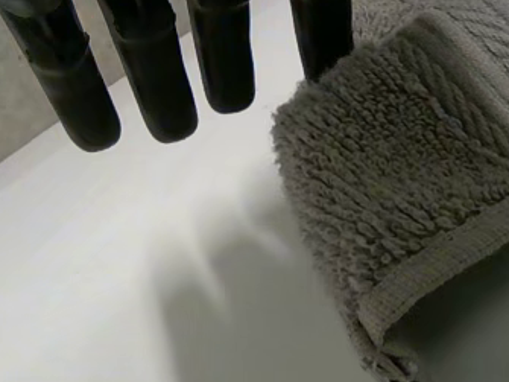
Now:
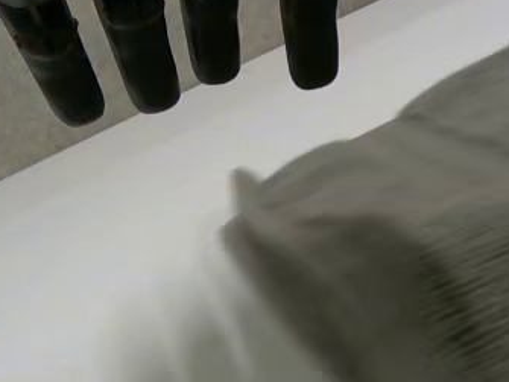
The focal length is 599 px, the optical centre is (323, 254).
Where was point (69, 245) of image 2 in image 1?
[96, 170]
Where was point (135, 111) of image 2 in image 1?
hidden
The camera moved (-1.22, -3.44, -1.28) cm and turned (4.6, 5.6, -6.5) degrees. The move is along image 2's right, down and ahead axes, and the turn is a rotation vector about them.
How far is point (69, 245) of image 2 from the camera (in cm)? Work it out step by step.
In image 1: (96, 170)
Lens distortion: small
With the camera's turn undone = (96, 170) rotated by (-4.6, -5.6, 6.5) degrees = (38, 187)
Disparity in y = 187 − 245 = -58 px
Pixels from centre = 187 − 254 = -67 px
Depth = (focal length × move down − pixels from centre × move ahead) ÷ disparity = (599 × (-3.44) − (-67) × (-1.28)) ÷ (-58) = (-2060.56 − 85.76) ÷ (-58) = -2146.32 ÷ (-58) = 37.0 cm
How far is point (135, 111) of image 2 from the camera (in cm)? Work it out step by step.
In image 1: hidden, so can't triangulate
Depth ≈ 62.0 cm
